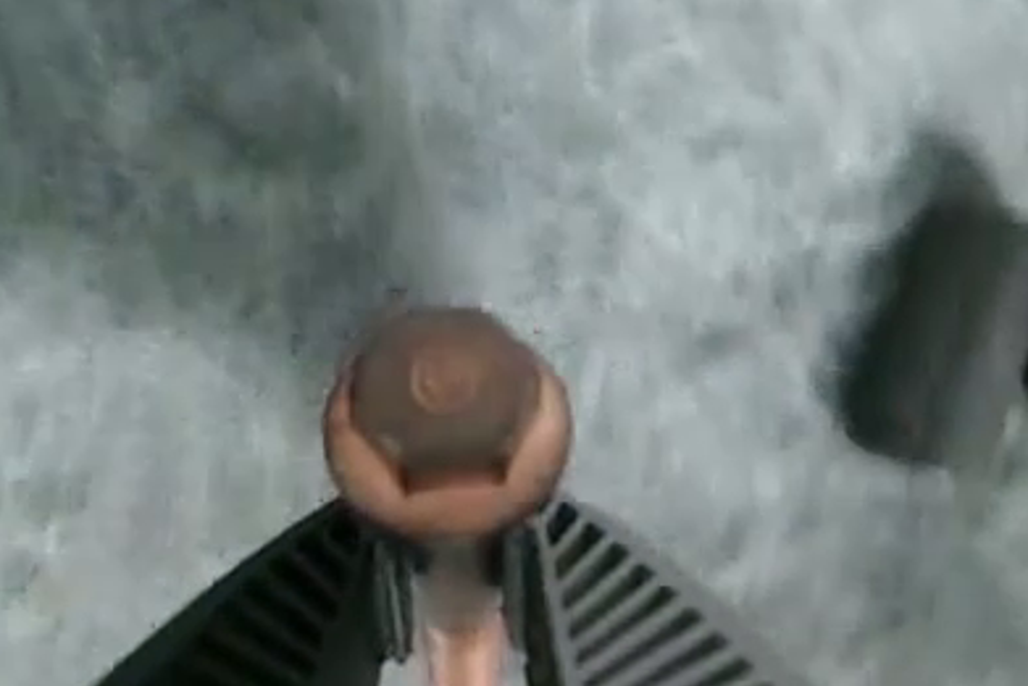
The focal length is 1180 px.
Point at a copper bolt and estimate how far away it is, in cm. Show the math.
Position in the image: (448, 424)
Endpoints: (330, 465), (518, 522)
Apparent size = √((518 - 330)² + (522 - 465)²) = 196 px
Real size ≈ 1.7 cm
Depth = focal length × real size / apparent size = 1180 × 1.7 / 196 = 10.2 cm
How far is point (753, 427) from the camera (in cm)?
16.3
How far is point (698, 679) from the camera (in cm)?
9.5
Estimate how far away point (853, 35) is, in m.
0.16
